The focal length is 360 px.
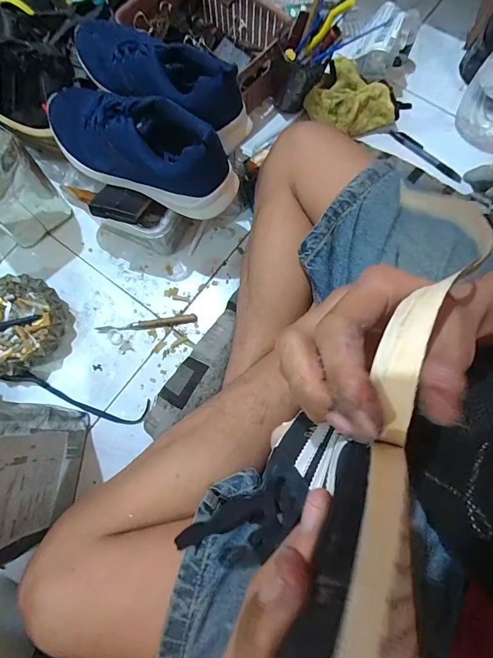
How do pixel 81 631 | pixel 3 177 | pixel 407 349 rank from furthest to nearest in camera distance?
pixel 3 177
pixel 81 631
pixel 407 349

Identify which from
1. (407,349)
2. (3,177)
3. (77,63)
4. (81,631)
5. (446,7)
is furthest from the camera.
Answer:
(446,7)

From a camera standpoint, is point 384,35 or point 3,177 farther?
point 384,35

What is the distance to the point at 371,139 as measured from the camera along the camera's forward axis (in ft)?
2.022

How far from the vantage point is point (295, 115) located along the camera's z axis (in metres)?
0.626

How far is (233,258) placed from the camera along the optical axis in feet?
1.917

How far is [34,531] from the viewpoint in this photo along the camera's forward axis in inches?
16.43

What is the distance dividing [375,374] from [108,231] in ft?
1.844

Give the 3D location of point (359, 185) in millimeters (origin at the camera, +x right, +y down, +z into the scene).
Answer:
(131, -167, 422)

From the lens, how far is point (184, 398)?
485mm

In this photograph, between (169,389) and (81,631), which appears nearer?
(81,631)

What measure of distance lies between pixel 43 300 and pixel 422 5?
0.970m

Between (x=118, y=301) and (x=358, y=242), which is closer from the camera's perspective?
(x=358, y=242)

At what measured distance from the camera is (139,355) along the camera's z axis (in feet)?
1.812

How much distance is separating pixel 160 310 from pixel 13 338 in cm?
21.6

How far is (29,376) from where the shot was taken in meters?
0.536

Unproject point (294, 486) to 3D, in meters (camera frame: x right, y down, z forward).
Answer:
(0.026, 0.084, 0.193)

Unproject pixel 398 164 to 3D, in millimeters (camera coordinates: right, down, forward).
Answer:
(246, -267, 589)

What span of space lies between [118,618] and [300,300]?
36.2 centimetres

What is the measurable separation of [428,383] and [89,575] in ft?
1.069

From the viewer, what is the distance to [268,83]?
2.067 feet

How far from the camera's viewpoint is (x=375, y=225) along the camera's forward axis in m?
0.419

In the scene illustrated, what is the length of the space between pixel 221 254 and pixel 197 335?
0.142m
